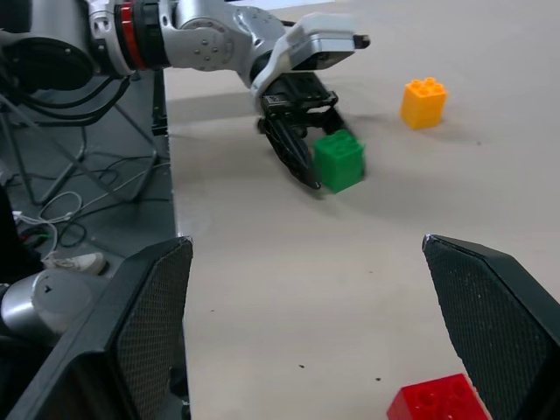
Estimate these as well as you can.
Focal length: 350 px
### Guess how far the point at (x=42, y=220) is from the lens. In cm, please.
Its depth is about 128.0 centimeters.

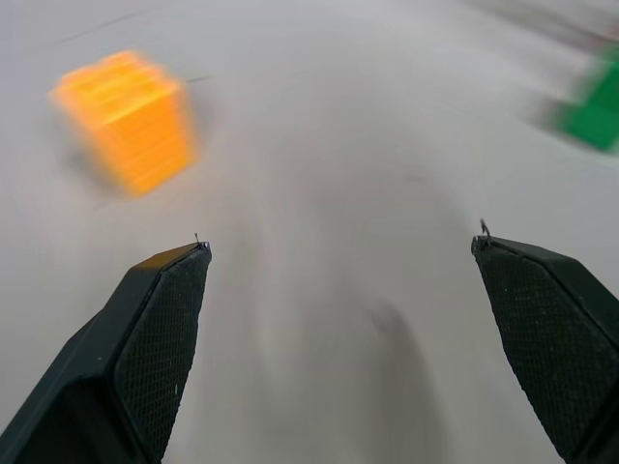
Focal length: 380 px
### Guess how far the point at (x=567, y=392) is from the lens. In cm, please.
Its depth is about 6.6 centimeters.

